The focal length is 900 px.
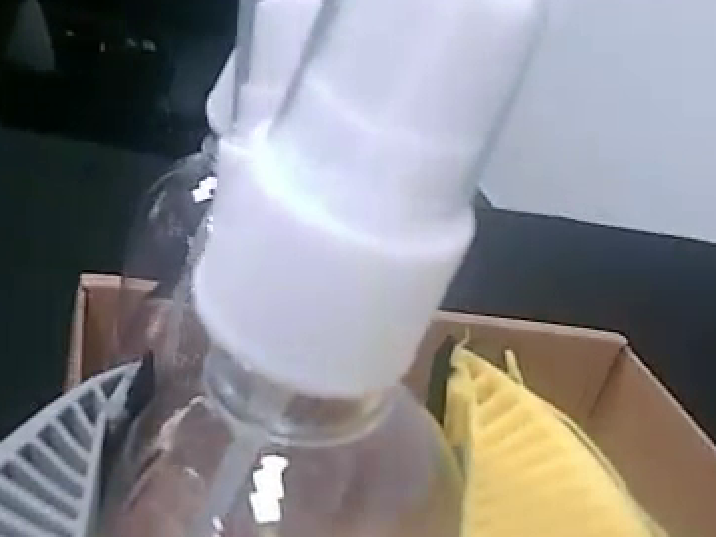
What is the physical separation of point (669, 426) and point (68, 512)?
0.19 m

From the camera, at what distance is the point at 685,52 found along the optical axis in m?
0.96

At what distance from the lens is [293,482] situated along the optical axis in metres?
0.10

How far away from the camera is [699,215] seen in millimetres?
938

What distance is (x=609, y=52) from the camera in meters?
1.06

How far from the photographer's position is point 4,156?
14.71 inches

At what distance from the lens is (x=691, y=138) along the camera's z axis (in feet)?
3.11

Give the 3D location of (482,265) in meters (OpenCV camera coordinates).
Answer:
(0.056, -0.002, 0.414)

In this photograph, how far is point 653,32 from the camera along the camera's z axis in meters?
1.00

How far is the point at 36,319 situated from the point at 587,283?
25.4 cm

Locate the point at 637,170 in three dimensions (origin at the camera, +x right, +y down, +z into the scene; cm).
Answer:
(30.3, -10.8, 101.4)

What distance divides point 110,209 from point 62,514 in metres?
0.28

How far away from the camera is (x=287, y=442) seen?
10.0 cm

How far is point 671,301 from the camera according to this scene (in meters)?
0.44

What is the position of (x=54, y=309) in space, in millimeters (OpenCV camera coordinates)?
(-102, 14, 299)
